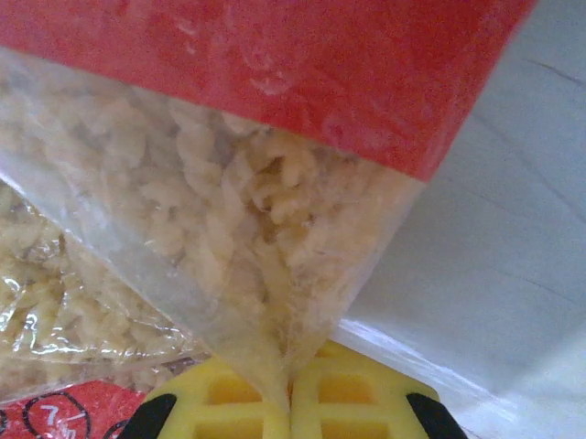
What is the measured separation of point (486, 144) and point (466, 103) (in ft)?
0.039

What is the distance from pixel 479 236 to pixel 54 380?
0.400 feet

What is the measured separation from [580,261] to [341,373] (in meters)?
0.070

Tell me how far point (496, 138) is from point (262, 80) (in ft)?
0.194

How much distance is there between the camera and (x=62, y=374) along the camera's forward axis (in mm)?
97

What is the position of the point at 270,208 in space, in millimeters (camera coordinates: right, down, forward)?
(-4, -3, 78)

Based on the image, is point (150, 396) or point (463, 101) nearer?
point (150, 396)

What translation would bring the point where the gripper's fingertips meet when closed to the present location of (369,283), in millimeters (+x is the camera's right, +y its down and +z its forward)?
(23, -17, 13)

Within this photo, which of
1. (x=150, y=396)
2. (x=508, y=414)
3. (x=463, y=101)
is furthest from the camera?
(x=508, y=414)

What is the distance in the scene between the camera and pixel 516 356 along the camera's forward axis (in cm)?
10.0

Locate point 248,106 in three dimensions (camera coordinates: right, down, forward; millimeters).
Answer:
(-8, -24, 76)

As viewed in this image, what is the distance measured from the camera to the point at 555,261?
9.2 cm

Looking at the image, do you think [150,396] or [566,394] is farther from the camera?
[566,394]

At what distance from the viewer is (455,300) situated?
0.330 feet

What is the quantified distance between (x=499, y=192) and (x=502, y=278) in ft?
0.077

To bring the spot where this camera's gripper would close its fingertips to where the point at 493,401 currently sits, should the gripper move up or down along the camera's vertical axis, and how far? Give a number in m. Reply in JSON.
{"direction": "down", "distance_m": 0.018}

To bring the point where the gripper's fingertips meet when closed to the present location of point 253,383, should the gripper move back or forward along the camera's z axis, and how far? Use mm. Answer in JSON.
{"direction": "back", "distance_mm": 24}

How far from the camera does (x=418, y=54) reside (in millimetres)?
77

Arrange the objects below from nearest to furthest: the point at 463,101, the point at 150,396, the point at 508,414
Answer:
the point at 150,396, the point at 463,101, the point at 508,414

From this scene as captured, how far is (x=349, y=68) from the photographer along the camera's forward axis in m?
0.076

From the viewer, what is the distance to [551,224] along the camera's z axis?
90 millimetres

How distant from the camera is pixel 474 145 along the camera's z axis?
0.294 ft

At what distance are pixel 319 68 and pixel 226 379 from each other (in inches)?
2.58

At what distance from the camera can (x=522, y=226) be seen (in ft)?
0.300

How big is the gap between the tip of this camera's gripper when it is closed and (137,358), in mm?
41

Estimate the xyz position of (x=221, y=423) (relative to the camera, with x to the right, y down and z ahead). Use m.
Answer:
(-0.011, 0.033, 0.057)

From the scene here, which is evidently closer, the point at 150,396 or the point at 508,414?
the point at 150,396
